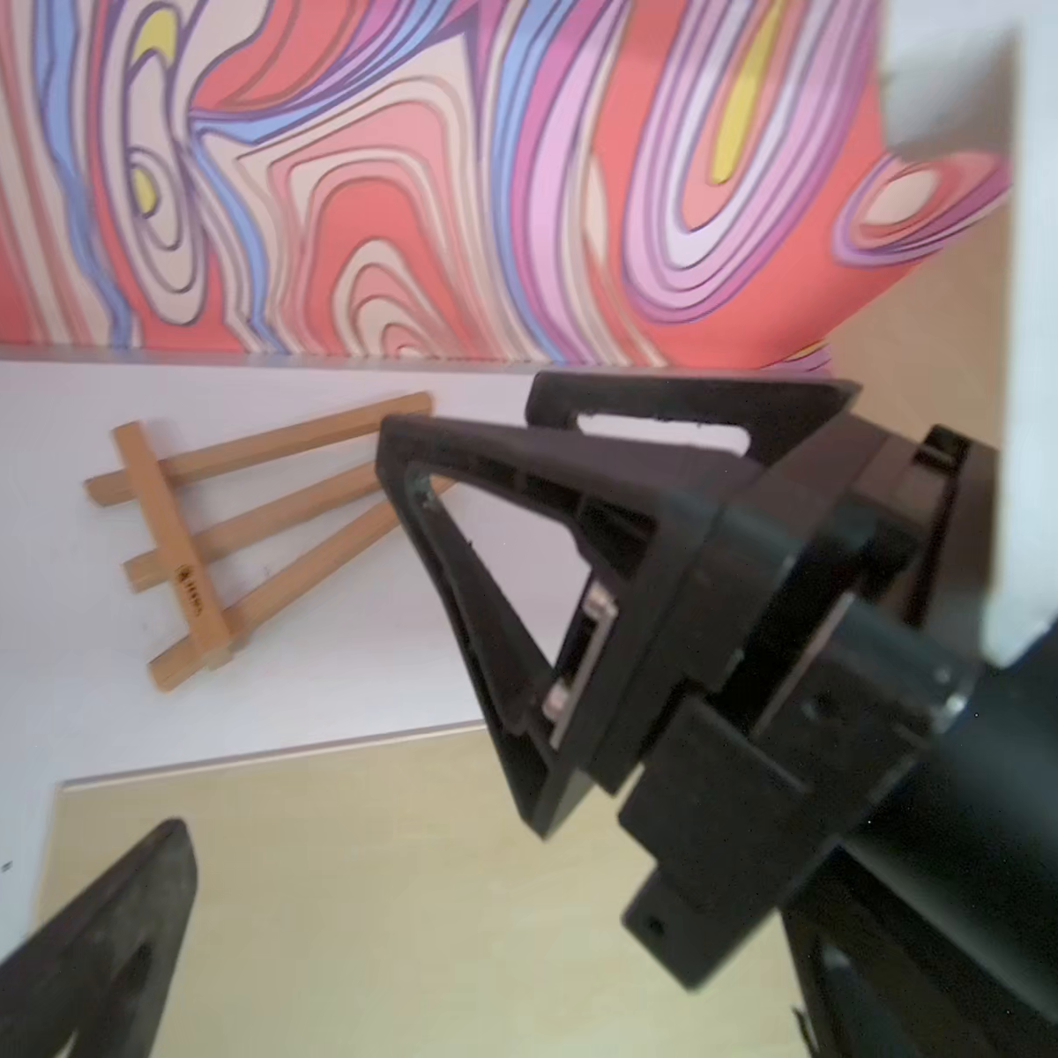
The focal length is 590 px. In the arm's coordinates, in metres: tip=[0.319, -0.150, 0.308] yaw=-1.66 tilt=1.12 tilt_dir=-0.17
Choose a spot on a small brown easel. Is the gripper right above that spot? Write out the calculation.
Small brown easel: at (181, 556)
Where the gripper would land: (391, 952)
Error right in the image: about -0.158 m
Error up in the image: about 0.200 m
Image right, in the arm's axes = (cos(yaw), sin(yaw)) = (cos(-1.66), sin(-1.66)) = (-0.089, -0.996)
Image up, in the arm's axes = (-sin(yaw), cos(yaw)) = (0.996, -0.089)
Move = error right * image right + error up * image up = -0.158 * (-0.089, -0.996) + 0.200 * (0.996, -0.089) = (0.213, 0.140) m
Goal = tip + move = (0.319, -0.150) + (0.213, 0.140) = (0.532, -0.010) m
Length of the move = sqrt(0.213^2 + 0.140^2) = 0.255 m
Lined up (within 0.02 m)? 0.255 >= 0.02, so no
